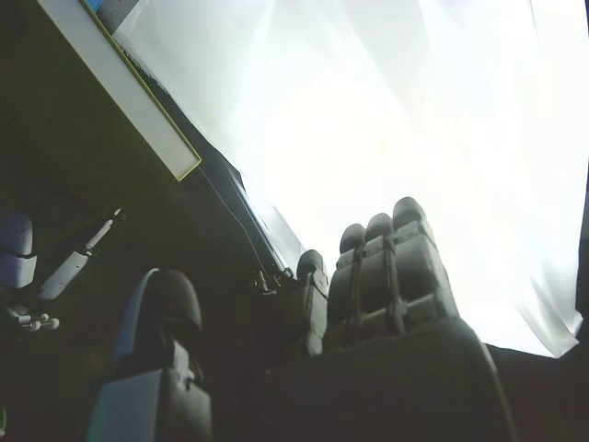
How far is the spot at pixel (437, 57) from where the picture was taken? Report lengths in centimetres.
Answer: 28.3 cm
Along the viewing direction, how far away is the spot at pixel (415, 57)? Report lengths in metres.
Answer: 0.288 m
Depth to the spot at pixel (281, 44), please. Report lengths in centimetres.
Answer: 30.7 cm
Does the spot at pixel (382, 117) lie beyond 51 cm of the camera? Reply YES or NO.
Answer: NO
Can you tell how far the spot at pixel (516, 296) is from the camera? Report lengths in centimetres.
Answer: 38.5 cm
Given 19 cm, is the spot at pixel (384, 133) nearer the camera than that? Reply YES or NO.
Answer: NO
